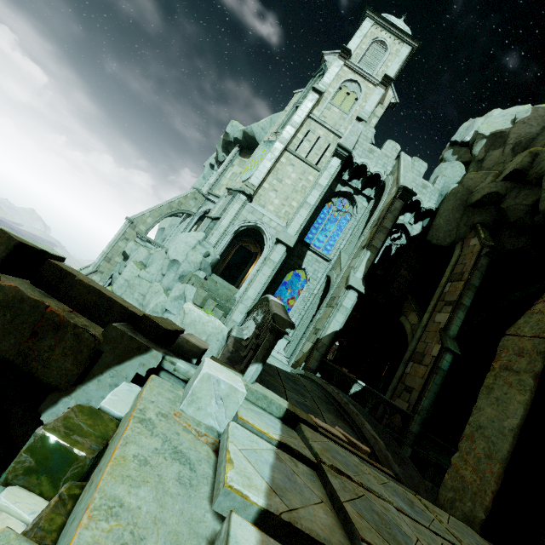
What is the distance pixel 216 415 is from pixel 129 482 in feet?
4.21

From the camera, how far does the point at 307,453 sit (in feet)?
8.83

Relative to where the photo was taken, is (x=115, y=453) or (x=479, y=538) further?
(x=479, y=538)

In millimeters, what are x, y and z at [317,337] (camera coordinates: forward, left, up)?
(13234, -2171, -3164)

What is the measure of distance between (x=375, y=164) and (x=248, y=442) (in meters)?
21.7

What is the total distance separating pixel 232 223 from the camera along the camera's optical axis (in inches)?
754

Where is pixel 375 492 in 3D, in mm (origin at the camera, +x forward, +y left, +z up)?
(2668, -1005, -2155)

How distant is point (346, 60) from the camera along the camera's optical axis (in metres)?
22.5

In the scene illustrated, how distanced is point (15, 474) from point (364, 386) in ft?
44.2

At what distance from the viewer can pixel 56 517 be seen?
1.55m

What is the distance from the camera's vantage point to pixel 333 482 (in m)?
2.33

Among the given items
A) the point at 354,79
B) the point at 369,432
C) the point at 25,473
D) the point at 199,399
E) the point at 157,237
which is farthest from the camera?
the point at 157,237

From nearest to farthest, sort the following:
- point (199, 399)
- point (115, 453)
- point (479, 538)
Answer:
point (115, 453), point (199, 399), point (479, 538)

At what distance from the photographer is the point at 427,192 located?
20.4 m

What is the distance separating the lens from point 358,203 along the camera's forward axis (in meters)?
20.9

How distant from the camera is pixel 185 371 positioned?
3.35 m

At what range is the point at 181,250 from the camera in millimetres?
17484

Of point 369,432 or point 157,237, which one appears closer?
point 369,432

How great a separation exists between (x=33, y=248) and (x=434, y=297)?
1869 cm

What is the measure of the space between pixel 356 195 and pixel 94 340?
20826 mm

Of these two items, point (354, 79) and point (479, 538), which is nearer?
point (479, 538)

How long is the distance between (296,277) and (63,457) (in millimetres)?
26436

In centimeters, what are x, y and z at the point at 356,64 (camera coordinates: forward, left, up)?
(2297, -707, 1755)
